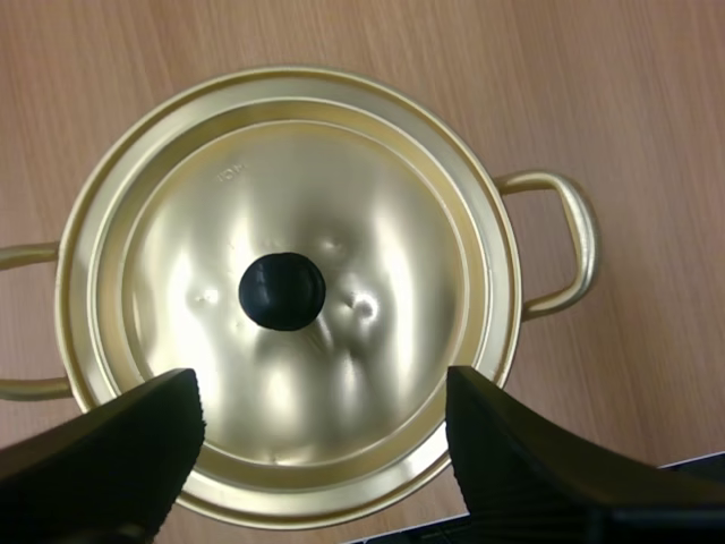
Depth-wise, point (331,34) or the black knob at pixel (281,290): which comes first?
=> The black knob at pixel (281,290).
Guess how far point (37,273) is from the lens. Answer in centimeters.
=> 22.7 cm.
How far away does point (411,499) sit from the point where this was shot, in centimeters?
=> 22.8 cm.
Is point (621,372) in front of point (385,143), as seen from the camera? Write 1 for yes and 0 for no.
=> 0
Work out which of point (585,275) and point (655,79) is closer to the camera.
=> Point (585,275).
